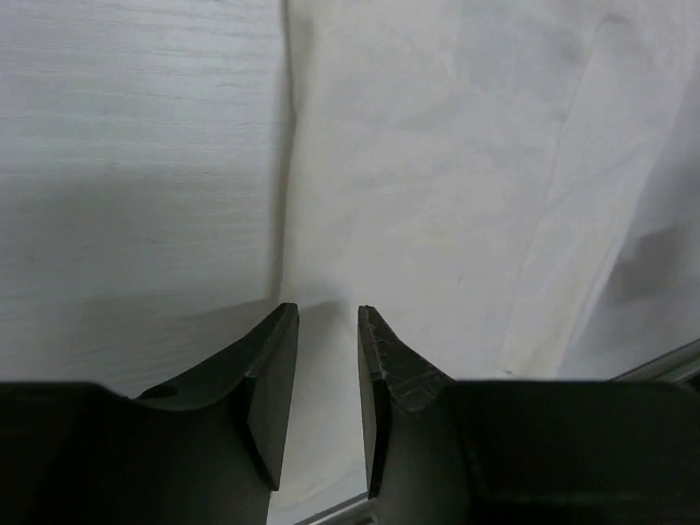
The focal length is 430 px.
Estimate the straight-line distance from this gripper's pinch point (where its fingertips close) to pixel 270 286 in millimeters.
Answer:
24

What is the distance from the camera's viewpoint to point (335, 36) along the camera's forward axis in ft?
0.438

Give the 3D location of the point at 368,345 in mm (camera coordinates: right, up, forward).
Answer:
(6, -19, 105)

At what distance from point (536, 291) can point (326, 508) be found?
0.529ft

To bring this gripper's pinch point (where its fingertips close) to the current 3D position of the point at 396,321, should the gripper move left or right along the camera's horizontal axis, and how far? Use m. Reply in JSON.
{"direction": "right", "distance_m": 0.030}

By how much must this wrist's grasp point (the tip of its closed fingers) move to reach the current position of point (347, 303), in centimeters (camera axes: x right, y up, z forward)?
(0.8, 0.2, 2.6)

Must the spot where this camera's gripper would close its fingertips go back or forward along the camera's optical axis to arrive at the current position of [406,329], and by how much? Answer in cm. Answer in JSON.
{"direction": "forward", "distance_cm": 4.9}

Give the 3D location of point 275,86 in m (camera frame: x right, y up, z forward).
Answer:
(-0.020, 0.055, 0.131)

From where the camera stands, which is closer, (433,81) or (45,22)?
(45,22)

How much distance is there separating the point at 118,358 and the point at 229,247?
5.0 cm

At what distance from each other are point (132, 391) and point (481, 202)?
15.8cm

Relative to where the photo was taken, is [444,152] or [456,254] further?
[456,254]

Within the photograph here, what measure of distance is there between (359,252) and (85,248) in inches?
3.65

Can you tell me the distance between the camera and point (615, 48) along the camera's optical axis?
198 mm

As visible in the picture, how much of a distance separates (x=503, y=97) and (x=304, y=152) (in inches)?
3.59

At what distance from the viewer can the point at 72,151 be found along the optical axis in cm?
11.2

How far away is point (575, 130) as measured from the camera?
204 mm

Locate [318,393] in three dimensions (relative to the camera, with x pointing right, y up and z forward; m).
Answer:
(-0.010, -0.055, 0.186)

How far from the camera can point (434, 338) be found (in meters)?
0.210

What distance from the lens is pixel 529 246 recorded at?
0.220 meters

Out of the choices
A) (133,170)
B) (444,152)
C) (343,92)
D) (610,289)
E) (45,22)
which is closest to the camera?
(45,22)

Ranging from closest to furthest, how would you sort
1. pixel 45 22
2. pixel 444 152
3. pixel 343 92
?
1. pixel 45 22
2. pixel 343 92
3. pixel 444 152

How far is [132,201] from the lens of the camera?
0.123 meters

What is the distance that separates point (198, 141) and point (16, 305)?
2.69 inches

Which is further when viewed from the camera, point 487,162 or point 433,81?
point 487,162

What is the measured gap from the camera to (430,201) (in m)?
0.177

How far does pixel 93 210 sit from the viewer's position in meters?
0.119
